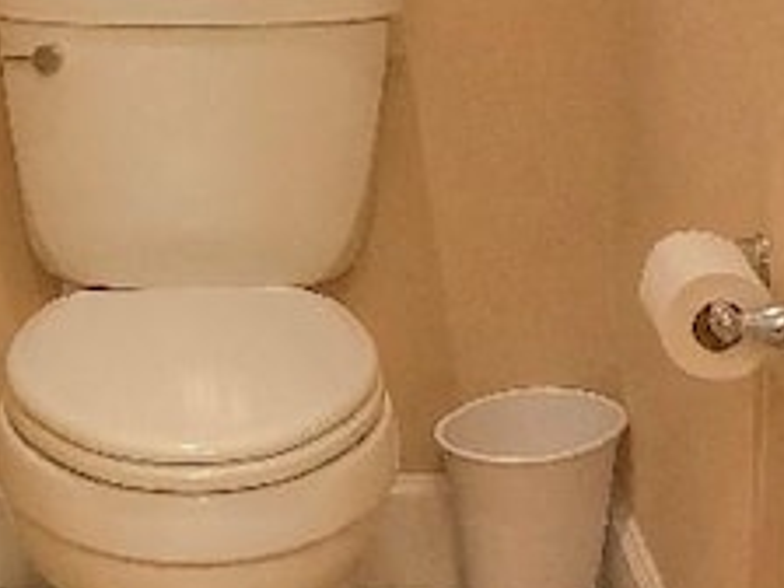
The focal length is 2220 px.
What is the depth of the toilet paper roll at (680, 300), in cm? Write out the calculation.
Endpoints: (703, 231), (704, 383)
Real span ≈ 12.0 cm
Span in pixels = sqrt((704 - 703)^2 + (383 - 231)^2) = 152 px
Distance = focal length * real span / span in pixels = 2220 * 12.0 / 152 = 175.3 cm
